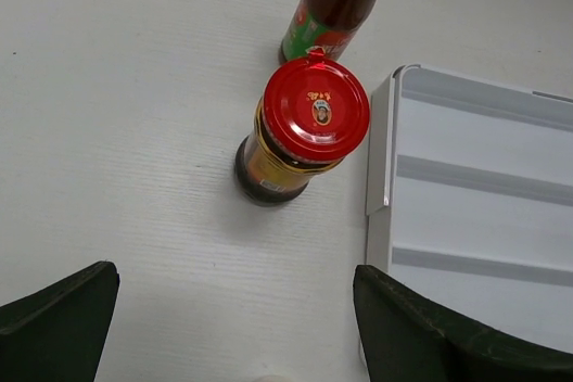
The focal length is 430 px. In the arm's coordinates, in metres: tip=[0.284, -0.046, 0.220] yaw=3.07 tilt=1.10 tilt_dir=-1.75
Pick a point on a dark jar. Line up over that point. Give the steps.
Dark jar: pixel (313, 112)
Spot straight below the gripper: (189, 297)
Gap right in the picture ≈ 0.058 m
Gap up in the picture ≈ 0.101 m
Picture right, in the arm's axes = (cos(yaw), sin(yaw)) = (cos(3.07), sin(3.07)) = (-0.997, 0.072)
Picture up, in the arm's axes = (-sin(yaw), cos(yaw)) = (-0.072, -0.997)
Move = gap right × picture right + gap up × picture up = 0.058 × (-0.997, 0.072) + 0.101 × (-0.072, -0.997) = (-0.065, -0.097) m
Goal = tip + move = (0.284, -0.046) + (-0.065, -0.097) = (0.219, -0.143) m
Distance to move = √((-0.065)² + (-0.097)²) = 0.117 m
Lined up to begin with (within 0.02 m)? 0.117 ≥ 0.02, so no
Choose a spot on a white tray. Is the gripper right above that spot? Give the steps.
White tray: pixel (486, 182)
Spot straight below the gripper: (189, 297)
Gap right in the picture ≈ 0.280 m
Gap up in the picture ≈ 0.112 m
Picture right, in the arm's axes = (cos(yaw), sin(yaw)) = (cos(3.07), sin(3.07)) = (-0.997, 0.072)
Picture up, in the arm's axes = (-sin(yaw), cos(yaw)) = (-0.072, -0.997)
Move = gap right × picture right + gap up × picture up = 0.280 × (-0.997, 0.072) + 0.112 × (-0.072, -0.997) = (-0.287, -0.092) m
Goal = tip + move = (0.284, -0.046) + (-0.287, -0.092) = (-0.003, -0.138) m
Distance to move = √((-0.287)² + (-0.092)²) = 0.301 m
Lined up (within 0.02 m)? 0.301 ≥ 0.02, so no
